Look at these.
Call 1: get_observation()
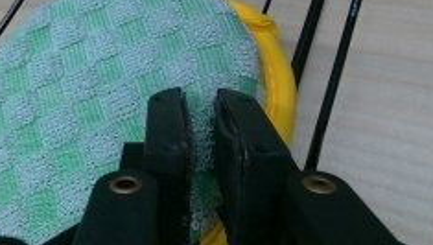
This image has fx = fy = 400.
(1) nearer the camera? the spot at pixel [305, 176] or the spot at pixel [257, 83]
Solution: the spot at pixel [305, 176]
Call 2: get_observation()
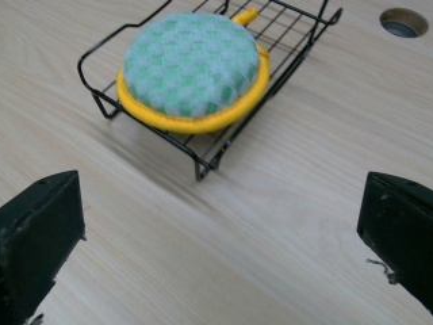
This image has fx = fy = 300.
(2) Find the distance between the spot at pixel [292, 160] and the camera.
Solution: 10.1 in
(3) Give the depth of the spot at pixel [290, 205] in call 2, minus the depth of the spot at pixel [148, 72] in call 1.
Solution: 5.1 in
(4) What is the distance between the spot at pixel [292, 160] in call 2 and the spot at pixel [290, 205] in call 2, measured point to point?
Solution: 1.6 in
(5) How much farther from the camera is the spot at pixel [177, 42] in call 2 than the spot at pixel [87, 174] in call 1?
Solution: 5.3 in
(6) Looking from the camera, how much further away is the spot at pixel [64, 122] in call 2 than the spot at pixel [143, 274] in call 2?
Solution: 2.4 in
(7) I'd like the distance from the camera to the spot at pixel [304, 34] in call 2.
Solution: 12.9 in
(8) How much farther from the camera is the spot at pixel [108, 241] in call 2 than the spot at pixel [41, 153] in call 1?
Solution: 4.7 in
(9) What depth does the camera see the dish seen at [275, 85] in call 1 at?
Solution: 5.0 in
